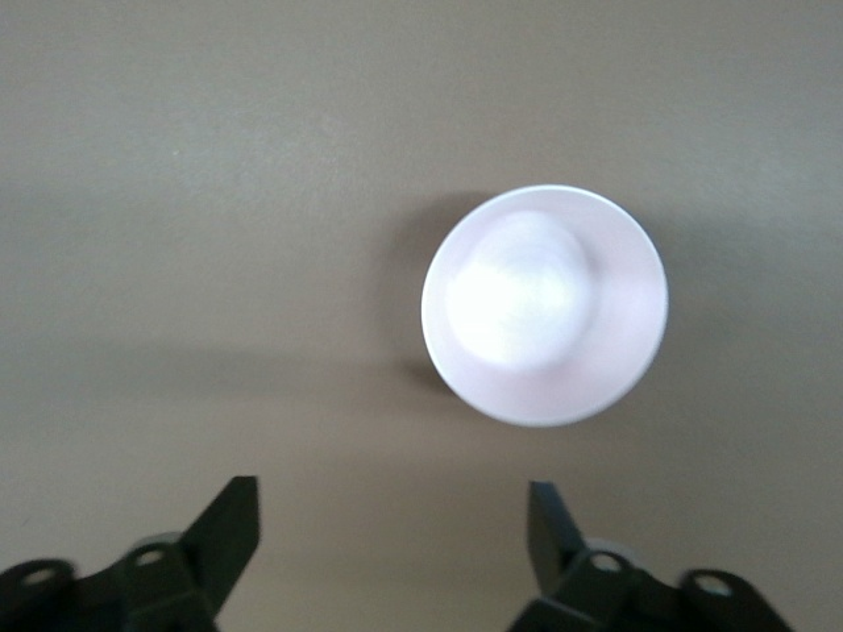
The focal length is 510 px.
**Question:** What's the approach distance from the fingertips to the pink bowl near (545, 304)? In millimeters, please. Answer in JSON.
**Answer:** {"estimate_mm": 143}

**Question:** With respect to the gripper, is the pink bowl near (545, 304) located on the left or on the right? Answer in JSON.
**Answer:** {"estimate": "right"}

